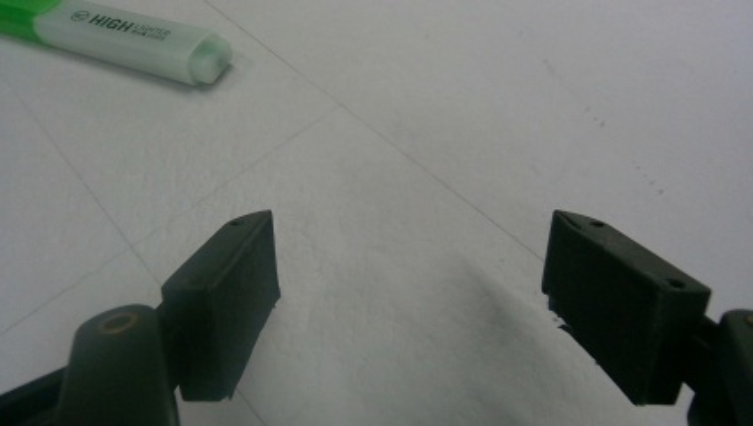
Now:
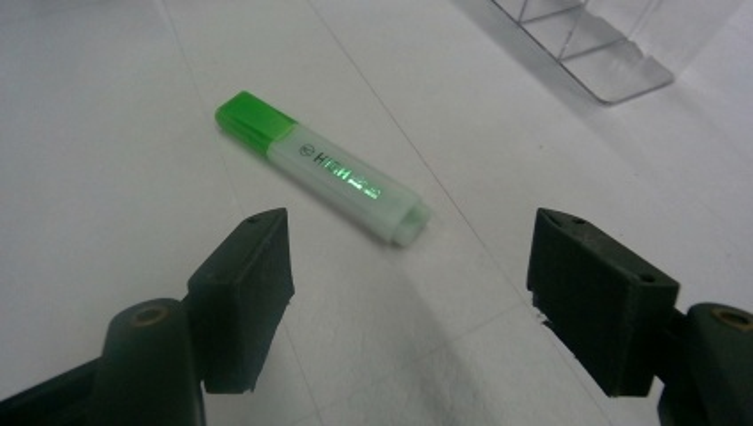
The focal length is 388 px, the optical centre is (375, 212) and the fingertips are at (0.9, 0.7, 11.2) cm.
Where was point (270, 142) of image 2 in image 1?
[34, 16]
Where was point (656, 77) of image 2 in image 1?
out of view
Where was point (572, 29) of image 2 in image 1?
out of view
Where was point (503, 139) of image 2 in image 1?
out of view
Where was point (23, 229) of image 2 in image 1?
out of view
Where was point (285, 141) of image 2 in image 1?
[51, 12]
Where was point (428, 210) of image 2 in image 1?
[229, 45]
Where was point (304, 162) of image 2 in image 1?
[78, 27]
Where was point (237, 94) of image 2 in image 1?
out of view
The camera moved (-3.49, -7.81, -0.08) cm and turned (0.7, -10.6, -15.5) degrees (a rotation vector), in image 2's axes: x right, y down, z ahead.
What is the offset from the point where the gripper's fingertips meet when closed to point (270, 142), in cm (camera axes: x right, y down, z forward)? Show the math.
Same point in image 1: (34, 16)
Lens distortion: small
With the camera's turn undone = (34, 16) rotated by (-0.7, 10.6, 15.5) degrees = (199, -21)
Parallax in y = -21 - 142 = -163 px
Pixels from centre = -21 - 212 = -233 px
Depth = (focal length * move down - pixels from centre * move ahead) / parallax = (388 * (-7.81) - (-233) * (-0.08)) / (-163) = (-3030.28 - 18.64) / (-163) = -3048.92 / (-163) = 18.7 cm
Right of the camera = (x - centre x) * depth / focal length = (270 - 375) * 18.7 / 388 = -5.1 cm
Down from the camera = (y - centre y) * depth / focal length = (142 - 212) * 18.7 / 388 = -3.4 cm
Offset = (right, down, depth) - fingertips = (-5.1, -3.4, 18.7) - (0.9, 0.7, 11.2) = (-6.0, -4.1, 7.5) cm
Between the fingers? no
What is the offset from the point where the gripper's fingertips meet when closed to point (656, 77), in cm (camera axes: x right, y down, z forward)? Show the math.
Same point in image 1: out of view, so can't triangulate
Depth ~ 22.4 cm
Right of the camera ~ 16.4 cm
Down from the camera ~ -7.9 cm
Offset = (right, down, depth) - fingertips = (16.4, -7.9, 22.4) - (0.9, 0.7, 11.2) = (15.5, -8.6, 11.2) cm
Between the fingers? no
